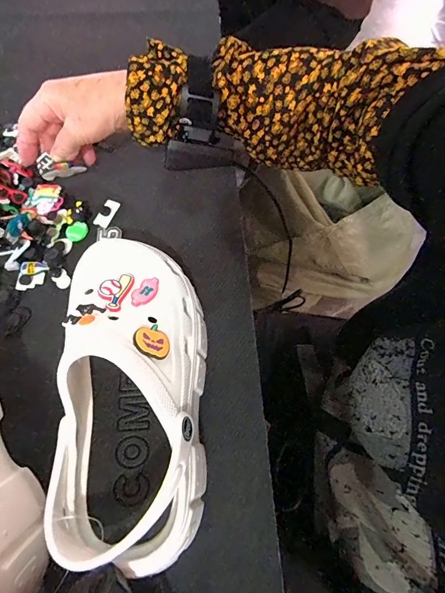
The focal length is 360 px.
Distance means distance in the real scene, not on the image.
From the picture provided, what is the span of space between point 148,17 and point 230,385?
594 millimetres

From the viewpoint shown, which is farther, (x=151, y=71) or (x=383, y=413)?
(x=151, y=71)

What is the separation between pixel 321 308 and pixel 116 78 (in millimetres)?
1068

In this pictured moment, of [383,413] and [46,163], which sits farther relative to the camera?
[46,163]

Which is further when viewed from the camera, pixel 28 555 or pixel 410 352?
pixel 410 352

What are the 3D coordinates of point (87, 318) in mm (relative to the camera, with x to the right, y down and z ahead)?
(-93, 15, 247)

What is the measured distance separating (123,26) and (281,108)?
1.328ft

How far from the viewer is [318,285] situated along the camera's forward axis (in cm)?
107.8

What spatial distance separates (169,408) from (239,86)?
0.28 metres

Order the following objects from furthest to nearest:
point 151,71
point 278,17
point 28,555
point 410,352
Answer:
1. point 278,17
2. point 151,71
3. point 410,352
4. point 28,555

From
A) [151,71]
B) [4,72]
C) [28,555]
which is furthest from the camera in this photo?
[4,72]

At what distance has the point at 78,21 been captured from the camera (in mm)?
543

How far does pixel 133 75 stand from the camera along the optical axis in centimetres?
30.3

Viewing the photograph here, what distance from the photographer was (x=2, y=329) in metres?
0.34

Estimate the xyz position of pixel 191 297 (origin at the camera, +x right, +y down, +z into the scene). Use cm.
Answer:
(-2.7, 0.1, 30.3)

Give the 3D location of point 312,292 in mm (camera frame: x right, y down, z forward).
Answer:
(275, -12, 1090)

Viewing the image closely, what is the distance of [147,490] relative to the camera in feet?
0.80

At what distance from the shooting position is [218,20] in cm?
55.3

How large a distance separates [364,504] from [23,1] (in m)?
0.80

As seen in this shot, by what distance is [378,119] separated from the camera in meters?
0.27

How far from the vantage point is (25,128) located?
0.34 metres

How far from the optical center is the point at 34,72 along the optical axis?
0.51m

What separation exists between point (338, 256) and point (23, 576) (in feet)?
3.06
